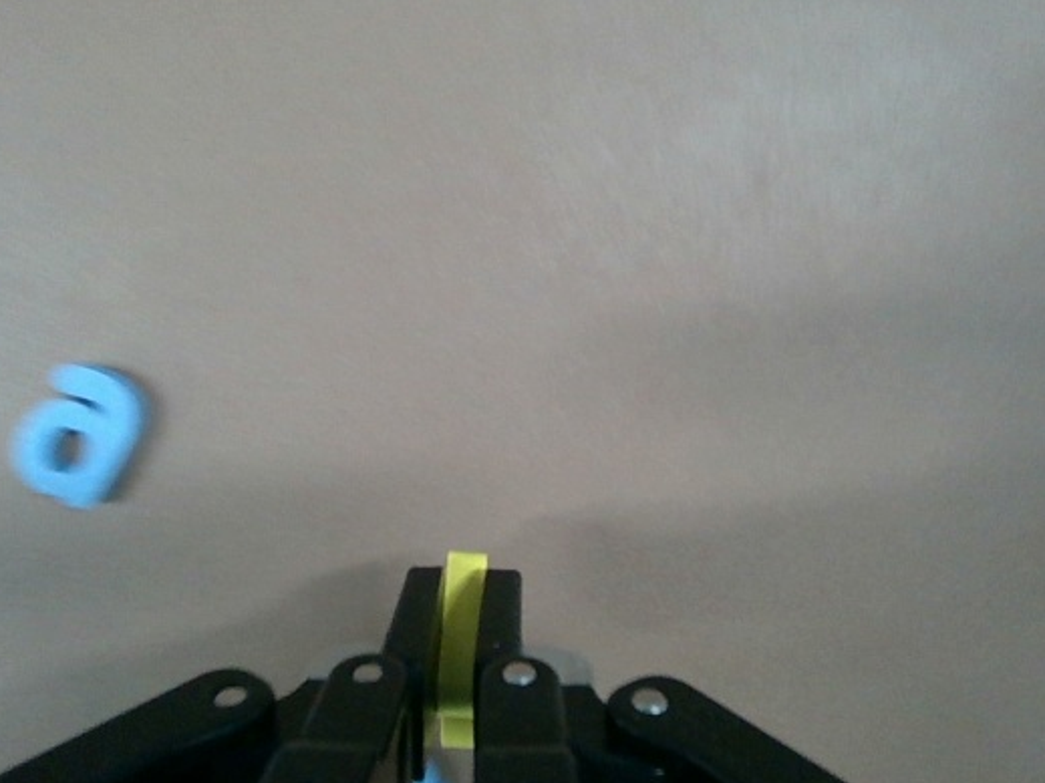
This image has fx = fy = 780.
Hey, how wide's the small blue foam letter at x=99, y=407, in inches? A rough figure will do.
roughly 1 inch
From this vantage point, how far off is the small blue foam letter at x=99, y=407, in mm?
roughly 192 millimeters
